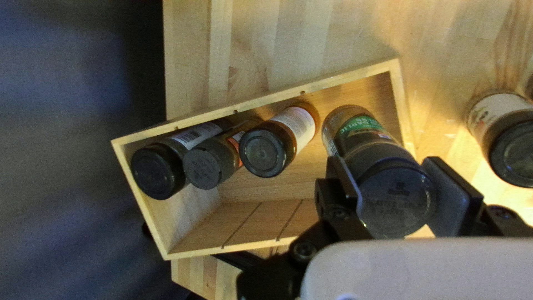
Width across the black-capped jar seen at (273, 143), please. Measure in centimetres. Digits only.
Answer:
4
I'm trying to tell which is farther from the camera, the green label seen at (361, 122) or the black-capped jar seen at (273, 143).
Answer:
black-capped jar
